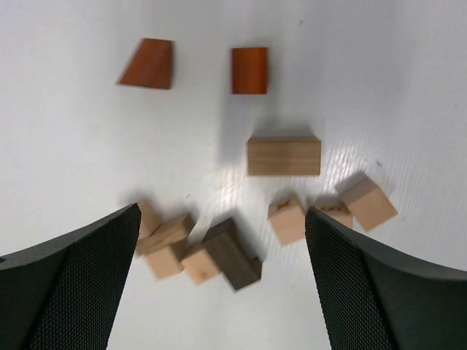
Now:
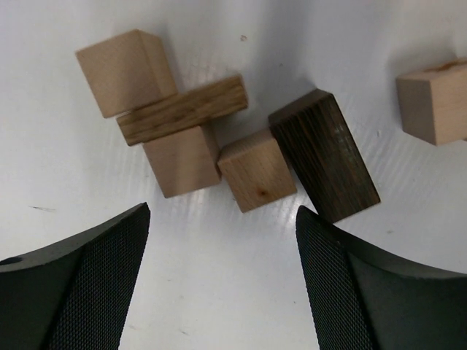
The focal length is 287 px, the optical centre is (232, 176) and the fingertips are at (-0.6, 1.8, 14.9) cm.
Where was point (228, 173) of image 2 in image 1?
[187, 266]
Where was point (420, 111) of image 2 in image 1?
[274, 227]
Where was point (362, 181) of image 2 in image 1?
[247, 269]
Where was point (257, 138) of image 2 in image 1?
[198, 248]
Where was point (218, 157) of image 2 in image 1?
[181, 259]
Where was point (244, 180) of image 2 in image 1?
[193, 270]
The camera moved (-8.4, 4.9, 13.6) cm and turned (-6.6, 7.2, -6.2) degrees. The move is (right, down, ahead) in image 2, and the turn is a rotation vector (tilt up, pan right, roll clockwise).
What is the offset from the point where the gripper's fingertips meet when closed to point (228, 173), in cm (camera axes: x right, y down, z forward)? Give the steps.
In image 1: (187, 266)
Lens distortion: small
Without the rotation = (187, 266) rotated by (6.6, -7.2, 6.2) degrees = (143, 226)
Disparity in x = 143 - 228 = -85 px
Pixels from centre = 143 - 232 = -89 px
Depth = (focal length * move right - pixels from centre * move ahead) / disparity = (287 * (-8.4) - (-89) * 13.6) / (-85) = (-2410.8 - (-1210.4)) / (-85) = -1200.4 / (-85) = 14.1 cm
Right of the camera = (x - centre x) * depth / focal length = (228 - 232) * 14.1 / 287 = -0.2 cm
Down from the camera = (y - centre y) * depth / focal length = (173 - 176) * 14.1 / 287 = -0.1 cm
From the fingertips = (right, down, depth) - fingertips = (-0.2, -0.1, 14.1) - (-0.6, 1.8, 14.9) = (0.4, -1.9, -0.8) cm
Between the fingers? no
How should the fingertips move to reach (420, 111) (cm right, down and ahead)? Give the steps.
In image 1: (274, 227)
Lens distortion: small
Without the rotation = (274, 227) rotated by (6.6, -7.2, 6.2) degrees = (234, 195)
Disparity in x = 234 - 420 = -186 px
Pixels from centre = 234 - 232 = 2 px
Depth = (focal length * move right - pixels from centre * move ahead) / disparity = (287 * (-8.4) - 2 * 13.6) / (-186) = (-2410.8 - 27.2) / (-186) = -2438 / (-186) = 13.1 cm
Right of the camera = (x - centre x) * depth / focal length = (420 - 232) * 13.1 / 287 = 8.6 cm
Down from the camera = (y - centre y) * depth / focal length = (111 - 176) * 13.1 / 287 = -3.0 cm
From the fingertips = (right, down, depth) - fingertips = (8.6, -3.0, 13.1) - (-0.6, 1.8, 14.9) = (9.2, -4.8, -1.8) cm
Between the fingers? no
